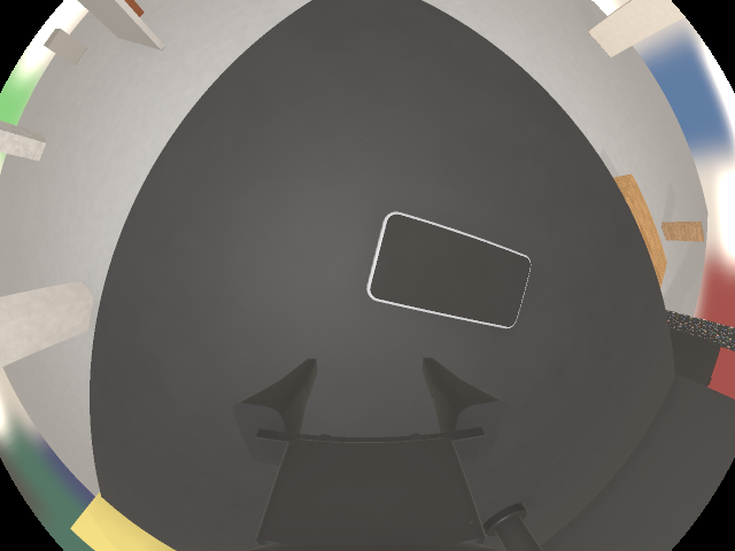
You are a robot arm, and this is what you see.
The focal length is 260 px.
> depth from camera for pixel x=396, y=418
21.7 centimetres
> depth from camera for the phone at pixel x=447, y=272
19.7 centimetres
> depth from camera for pixel x=593, y=350
23.9 centimetres
> depth from camera for pixel x=335, y=295
19.9 centimetres
> depth from camera for pixel x=456, y=203
20.0 centimetres
> depth from camera for pixel x=156, y=164
17.0 centimetres
> Find the depth of pixel x=596, y=217.
21.8 centimetres
> does pixel x=530, y=83 exceed 15 centimetres in distance from the camera
Yes
